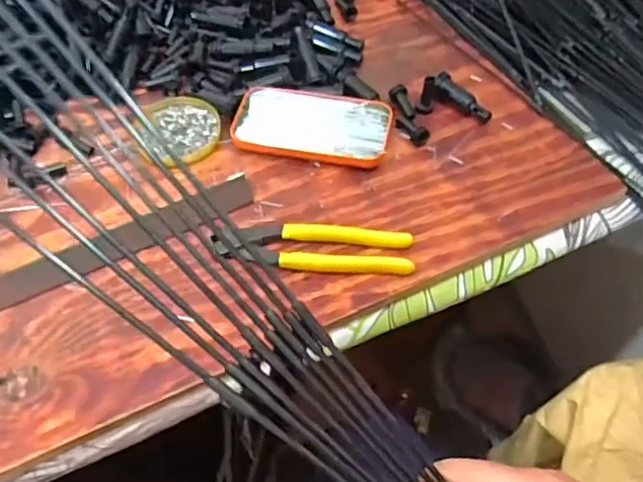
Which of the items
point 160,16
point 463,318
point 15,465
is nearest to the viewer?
point 15,465

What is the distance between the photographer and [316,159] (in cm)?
55.4

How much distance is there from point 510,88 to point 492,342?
752 mm

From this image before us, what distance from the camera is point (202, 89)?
610 millimetres

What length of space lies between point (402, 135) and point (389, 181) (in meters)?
0.062

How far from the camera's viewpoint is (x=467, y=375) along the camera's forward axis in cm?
130.6

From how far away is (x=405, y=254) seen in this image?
0.498 meters

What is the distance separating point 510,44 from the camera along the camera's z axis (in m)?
0.638

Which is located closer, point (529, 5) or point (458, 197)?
point (458, 197)

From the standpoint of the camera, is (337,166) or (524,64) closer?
(337,166)

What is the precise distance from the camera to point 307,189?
0.545 metres

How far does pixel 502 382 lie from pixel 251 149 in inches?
35.58

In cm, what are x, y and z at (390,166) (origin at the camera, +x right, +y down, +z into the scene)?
(6.3, -6.9, 55.5)

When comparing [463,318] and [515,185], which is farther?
[463,318]

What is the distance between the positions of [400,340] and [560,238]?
67.2 cm

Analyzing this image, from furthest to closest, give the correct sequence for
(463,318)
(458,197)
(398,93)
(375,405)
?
1. (463,318)
2. (398,93)
3. (458,197)
4. (375,405)

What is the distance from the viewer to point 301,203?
54.1cm

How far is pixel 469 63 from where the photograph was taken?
2.121 ft

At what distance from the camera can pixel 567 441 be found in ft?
2.107

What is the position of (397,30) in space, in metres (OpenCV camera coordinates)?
(0.085, -0.238, 0.678)

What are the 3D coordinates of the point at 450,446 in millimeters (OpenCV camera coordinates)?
(250, 402, 1174)

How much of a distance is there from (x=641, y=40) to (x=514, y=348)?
73.7 cm
